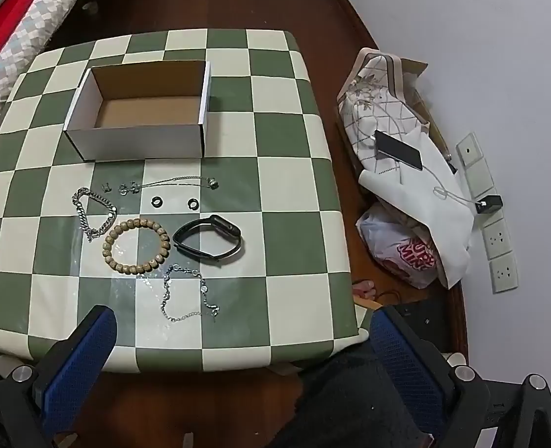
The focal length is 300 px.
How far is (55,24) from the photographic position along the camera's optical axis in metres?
0.506

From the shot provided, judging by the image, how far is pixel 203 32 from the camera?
477mm

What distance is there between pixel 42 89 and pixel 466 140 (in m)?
1.030

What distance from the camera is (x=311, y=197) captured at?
38.8 cm

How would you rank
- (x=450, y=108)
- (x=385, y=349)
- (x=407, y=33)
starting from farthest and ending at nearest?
1. (x=407, y=33)
2. (x=450, y=108)
3. (x=385, y=349)

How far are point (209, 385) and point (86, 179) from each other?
56.3 cm

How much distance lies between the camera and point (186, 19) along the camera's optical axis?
3.664 ft

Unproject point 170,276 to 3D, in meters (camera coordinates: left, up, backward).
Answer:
(0.118, -0.059, -0.323)

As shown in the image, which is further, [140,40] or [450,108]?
[450,108]

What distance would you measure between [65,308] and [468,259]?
0.819 m

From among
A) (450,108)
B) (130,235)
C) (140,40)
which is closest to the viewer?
(130,235)

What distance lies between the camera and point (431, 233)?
0.610 meters

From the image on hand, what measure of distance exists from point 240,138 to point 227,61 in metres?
0.168

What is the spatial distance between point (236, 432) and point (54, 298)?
22.75 inches

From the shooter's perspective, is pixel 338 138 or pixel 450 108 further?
pixel 338 138

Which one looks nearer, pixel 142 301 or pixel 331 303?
pixel 142 301

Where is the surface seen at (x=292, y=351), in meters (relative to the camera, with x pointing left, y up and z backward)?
(-0.021, -0.143, -0.320)

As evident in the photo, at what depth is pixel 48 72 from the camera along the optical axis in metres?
0.396

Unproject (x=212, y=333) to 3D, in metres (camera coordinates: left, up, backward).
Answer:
(0.066, -0.120, -0.310)

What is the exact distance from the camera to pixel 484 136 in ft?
2.157

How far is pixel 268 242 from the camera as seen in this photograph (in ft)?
1.172

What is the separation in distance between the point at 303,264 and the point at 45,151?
0.403 m

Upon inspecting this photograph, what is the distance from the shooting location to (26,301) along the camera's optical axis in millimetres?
273
